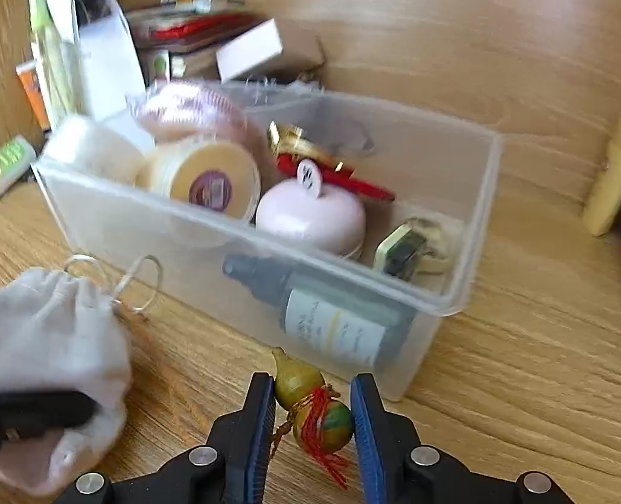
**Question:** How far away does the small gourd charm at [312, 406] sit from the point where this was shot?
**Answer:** 4.3in.

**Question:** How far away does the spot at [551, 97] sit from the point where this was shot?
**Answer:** 9.9in.

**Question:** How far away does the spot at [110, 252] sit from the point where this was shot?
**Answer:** 8.6in.

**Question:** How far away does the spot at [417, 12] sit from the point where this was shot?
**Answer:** 10.6in.

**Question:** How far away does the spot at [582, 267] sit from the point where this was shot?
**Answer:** 8.7in.

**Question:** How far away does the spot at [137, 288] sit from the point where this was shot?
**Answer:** 8.4in.

